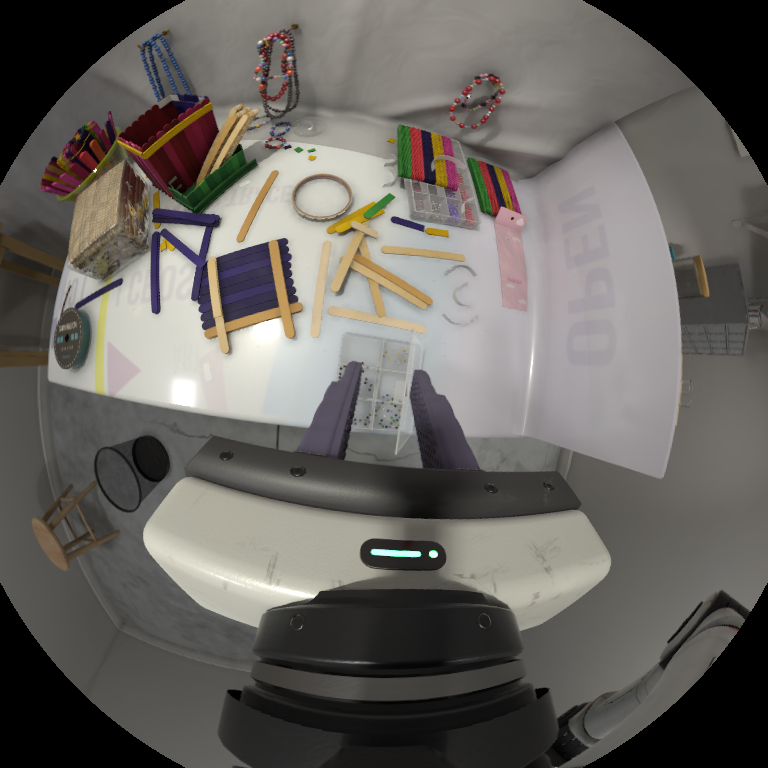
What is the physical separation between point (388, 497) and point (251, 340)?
24.4 centimetres

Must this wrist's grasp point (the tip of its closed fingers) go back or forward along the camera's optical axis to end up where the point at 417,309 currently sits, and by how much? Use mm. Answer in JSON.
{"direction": "forward", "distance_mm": 84}

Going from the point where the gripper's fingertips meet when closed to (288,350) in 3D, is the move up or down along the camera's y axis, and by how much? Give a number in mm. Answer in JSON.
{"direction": "up", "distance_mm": 32}

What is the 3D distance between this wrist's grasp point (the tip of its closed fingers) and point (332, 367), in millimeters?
87

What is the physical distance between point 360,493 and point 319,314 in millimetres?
231

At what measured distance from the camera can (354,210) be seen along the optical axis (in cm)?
26.4

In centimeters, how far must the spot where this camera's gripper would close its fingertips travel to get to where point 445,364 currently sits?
12.3

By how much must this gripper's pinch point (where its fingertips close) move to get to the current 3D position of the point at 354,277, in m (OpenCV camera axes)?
(-0.035, -0.115, 0.063)

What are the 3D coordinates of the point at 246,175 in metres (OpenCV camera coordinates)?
(-0.175, -0.266, 0.223)

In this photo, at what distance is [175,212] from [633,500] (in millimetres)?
1856

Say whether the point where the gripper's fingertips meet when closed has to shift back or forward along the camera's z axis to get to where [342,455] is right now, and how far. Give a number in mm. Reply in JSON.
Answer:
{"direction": "back", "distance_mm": 100}

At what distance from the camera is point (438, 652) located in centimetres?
2.3

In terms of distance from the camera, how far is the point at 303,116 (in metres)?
0.23

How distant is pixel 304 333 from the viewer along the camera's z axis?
263 mm

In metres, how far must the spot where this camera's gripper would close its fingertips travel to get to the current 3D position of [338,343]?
0.09

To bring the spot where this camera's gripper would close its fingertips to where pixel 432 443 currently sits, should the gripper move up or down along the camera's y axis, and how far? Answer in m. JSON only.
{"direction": "down", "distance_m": 0.031}

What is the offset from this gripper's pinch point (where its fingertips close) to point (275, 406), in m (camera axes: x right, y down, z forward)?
(-0.117, 0.027, 0.052)

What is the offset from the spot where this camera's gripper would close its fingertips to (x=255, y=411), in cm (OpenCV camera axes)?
(-13.9, 3.3, 4.6)

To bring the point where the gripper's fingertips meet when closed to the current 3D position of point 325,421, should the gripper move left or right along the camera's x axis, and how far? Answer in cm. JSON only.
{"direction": "left", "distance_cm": 2.9}

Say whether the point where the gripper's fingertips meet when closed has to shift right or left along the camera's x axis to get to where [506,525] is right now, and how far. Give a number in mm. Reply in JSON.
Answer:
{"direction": "right", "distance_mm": 31}
